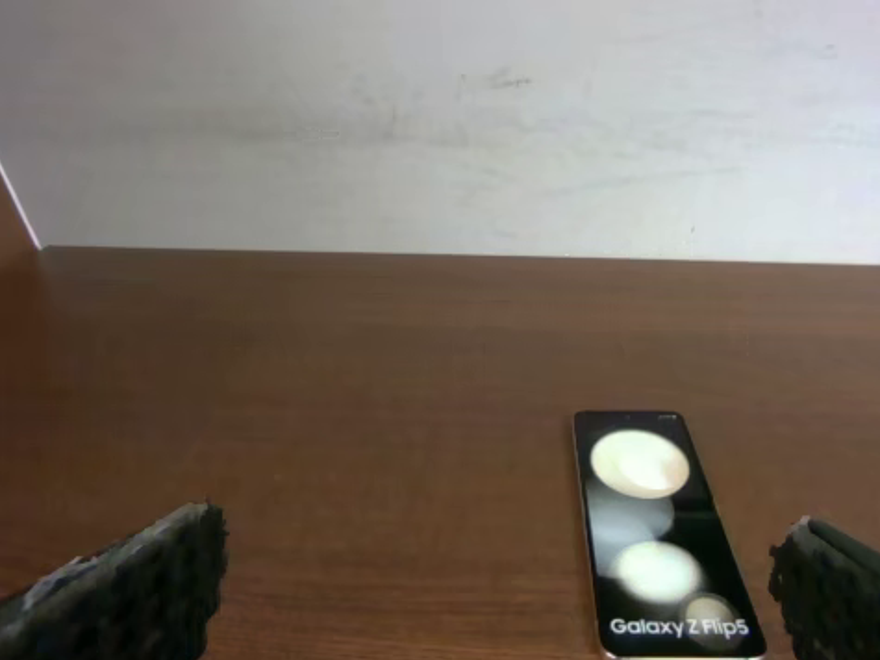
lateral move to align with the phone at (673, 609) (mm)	right 72
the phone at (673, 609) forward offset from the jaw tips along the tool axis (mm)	114
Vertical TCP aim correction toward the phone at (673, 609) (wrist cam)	down
